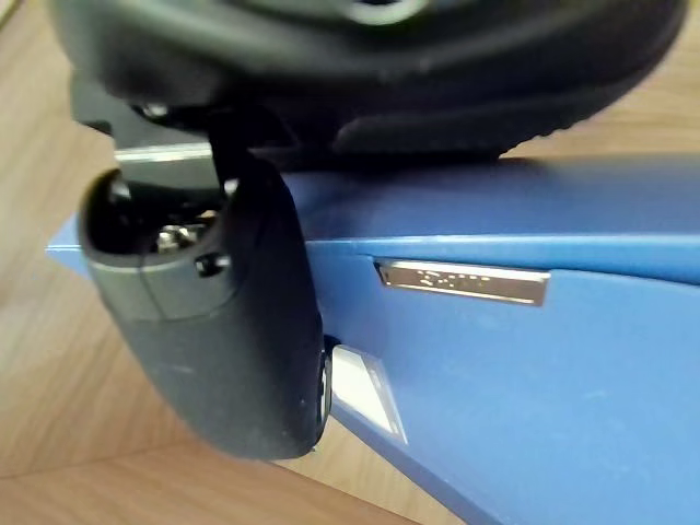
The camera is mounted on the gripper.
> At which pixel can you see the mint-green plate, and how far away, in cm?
I can't answer that: there isn't a mint-green plate in the photo.
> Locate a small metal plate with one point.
column 459, row 282
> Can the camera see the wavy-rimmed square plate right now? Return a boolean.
False
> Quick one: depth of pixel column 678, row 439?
Pixel column 678, row 439 sits about 6.3 cm away.
